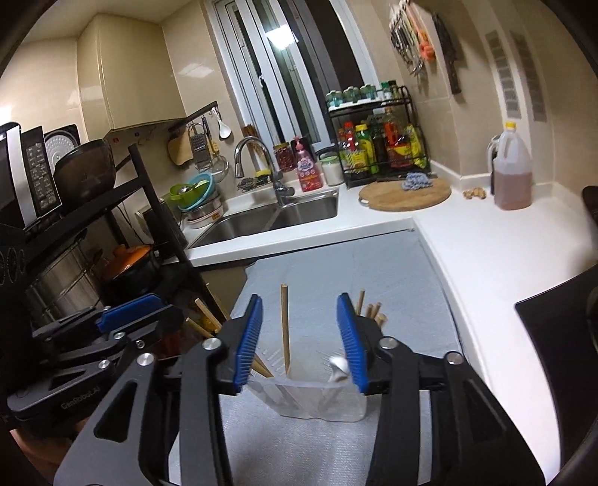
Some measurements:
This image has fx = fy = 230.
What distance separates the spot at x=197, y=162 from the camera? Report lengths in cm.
Approx. 121.4 centimetres.
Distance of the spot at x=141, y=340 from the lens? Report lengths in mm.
Approx. 99 millimetres.
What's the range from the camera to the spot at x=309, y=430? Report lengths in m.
Approx. 0.252 metres.
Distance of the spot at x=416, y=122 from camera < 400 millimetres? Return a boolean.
False
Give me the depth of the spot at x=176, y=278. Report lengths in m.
Approx. 0.764 metres.
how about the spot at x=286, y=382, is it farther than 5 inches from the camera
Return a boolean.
True
